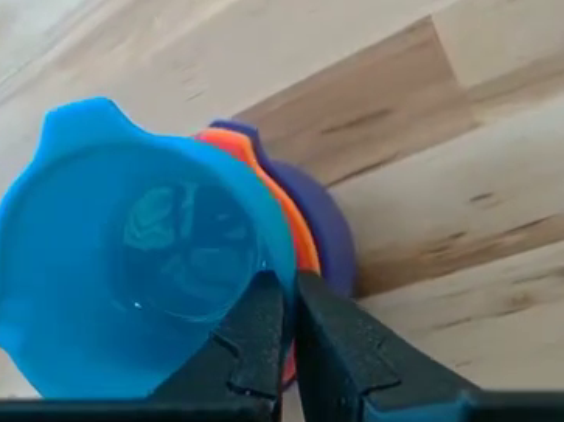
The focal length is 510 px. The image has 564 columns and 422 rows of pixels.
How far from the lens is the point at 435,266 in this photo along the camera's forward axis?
18.6 centimetres

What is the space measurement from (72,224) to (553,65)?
15.5 cm

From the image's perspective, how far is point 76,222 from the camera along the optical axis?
0.397ft

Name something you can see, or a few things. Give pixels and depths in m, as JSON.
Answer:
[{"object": "teal cup", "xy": [129, 267], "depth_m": 0.135}]

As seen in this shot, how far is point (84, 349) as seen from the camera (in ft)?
0.405

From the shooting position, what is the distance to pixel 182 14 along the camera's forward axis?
0.219 meters

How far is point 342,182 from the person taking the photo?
196mm

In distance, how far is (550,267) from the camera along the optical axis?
17.3 centimetres

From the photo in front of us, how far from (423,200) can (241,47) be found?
0.096 meters

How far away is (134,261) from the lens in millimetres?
135

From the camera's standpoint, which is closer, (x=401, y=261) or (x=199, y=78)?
(x=401, y=261)

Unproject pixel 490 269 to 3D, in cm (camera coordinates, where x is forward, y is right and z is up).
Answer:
(17.9, 7.1, -2.0)

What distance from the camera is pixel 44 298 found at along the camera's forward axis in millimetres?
120

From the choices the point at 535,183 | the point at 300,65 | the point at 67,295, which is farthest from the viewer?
the point at 300,65

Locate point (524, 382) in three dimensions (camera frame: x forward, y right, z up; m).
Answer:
(0.177, 0.081, -0.058)

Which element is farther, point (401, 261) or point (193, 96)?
point (193, 96)

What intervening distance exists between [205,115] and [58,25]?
0.100m

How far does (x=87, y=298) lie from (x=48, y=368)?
1.9 centimetres
